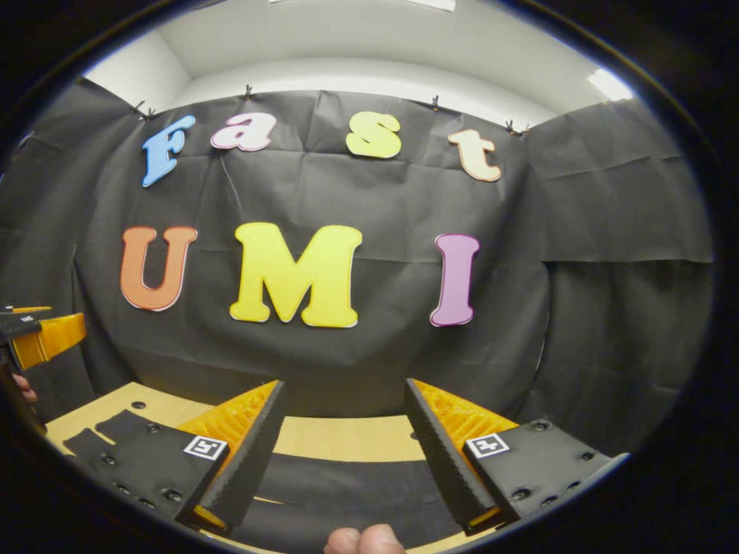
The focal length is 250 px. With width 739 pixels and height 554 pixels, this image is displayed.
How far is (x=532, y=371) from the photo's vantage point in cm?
79.7

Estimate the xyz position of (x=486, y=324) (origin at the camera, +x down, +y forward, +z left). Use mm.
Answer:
(179, 767, -405)

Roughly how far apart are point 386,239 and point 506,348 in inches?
24.45

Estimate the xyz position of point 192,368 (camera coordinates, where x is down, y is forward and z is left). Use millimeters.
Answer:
(325, 572, 539)

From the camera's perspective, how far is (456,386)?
0.740 meters

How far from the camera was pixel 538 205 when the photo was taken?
0.818 metres

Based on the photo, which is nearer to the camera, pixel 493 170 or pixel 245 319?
pixel 245 319

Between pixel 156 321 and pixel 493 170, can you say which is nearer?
pixel 156 321

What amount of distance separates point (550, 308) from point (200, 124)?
1550mm

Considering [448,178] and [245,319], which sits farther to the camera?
[448,178]

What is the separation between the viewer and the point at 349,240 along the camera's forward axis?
673 millimetres

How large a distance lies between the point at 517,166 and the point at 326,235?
86.5cm

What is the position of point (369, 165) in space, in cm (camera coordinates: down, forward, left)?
(-39.3, 70.1, -0.6)

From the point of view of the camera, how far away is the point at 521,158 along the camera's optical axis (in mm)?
823

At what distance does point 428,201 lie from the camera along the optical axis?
73.7 centimetres

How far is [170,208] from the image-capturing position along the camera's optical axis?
1.848 ft

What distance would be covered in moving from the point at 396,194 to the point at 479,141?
1.663ft

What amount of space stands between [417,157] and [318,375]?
84.9 centimetres

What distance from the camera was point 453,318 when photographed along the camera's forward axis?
28.62 inches

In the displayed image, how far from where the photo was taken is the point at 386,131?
72.5 cm

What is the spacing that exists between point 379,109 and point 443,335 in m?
0.931
